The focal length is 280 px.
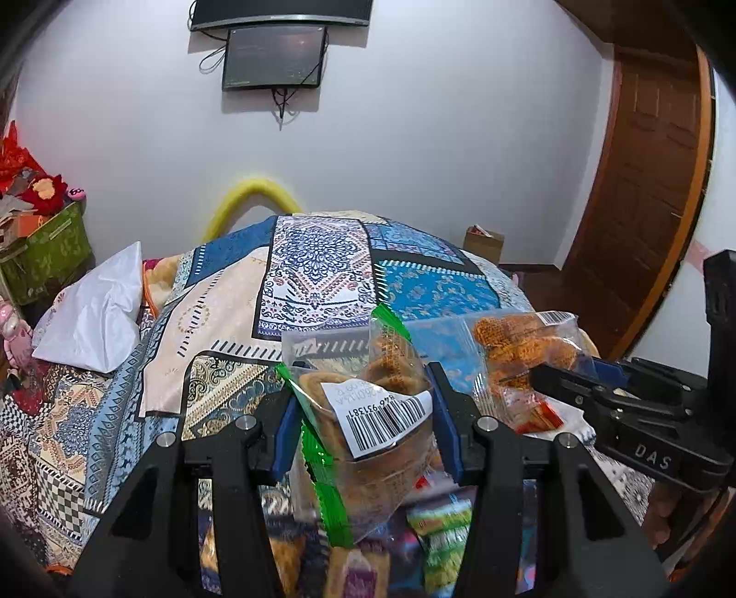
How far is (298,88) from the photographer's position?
897 millimetres

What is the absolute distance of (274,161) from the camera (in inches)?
42.21

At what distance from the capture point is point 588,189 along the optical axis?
4.844 feet

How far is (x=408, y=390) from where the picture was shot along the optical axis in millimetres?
104

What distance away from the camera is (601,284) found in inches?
58.72

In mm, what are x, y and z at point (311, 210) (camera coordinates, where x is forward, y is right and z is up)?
(1254, -267, 404)

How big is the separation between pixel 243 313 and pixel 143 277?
41.7 centimetres

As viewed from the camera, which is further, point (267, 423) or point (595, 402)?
point (595, 402)

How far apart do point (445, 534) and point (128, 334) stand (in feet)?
2.299

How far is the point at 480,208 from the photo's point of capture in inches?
58.11

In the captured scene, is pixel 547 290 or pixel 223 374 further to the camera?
pixel 547 290

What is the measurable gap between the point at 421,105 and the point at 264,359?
4.138 feet

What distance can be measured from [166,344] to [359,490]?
34.9cm

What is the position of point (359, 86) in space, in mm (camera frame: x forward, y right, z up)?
(955, -41, 891)

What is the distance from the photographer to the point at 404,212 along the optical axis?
138.5cm

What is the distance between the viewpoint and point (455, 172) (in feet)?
4.280

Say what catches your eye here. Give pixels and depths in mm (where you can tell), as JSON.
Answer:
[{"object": "white plastic bag", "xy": [97, 313]}, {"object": "wooden door", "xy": [643, 184]}, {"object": "barcode label", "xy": [368, 428], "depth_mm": 86}, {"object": "patchwork bedspread", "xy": [322, 267], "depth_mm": 428}]

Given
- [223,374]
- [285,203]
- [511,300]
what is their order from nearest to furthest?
[223,374]
[511,300]
[285,203]
